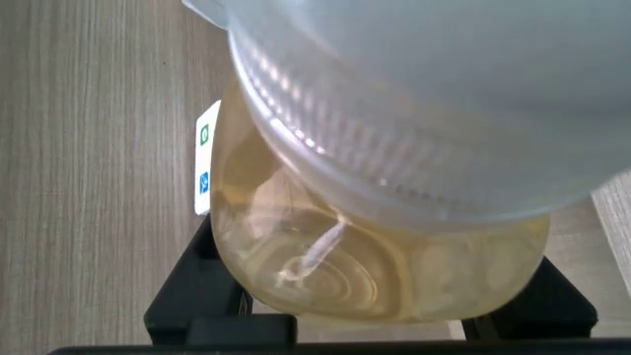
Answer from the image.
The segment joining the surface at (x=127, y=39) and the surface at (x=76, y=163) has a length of 12.7 cm.
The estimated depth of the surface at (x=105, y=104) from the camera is 27.0 cm.
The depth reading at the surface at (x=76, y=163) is 24.5 cm.
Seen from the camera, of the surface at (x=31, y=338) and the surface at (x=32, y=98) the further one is the surface at (x=32, y=98).
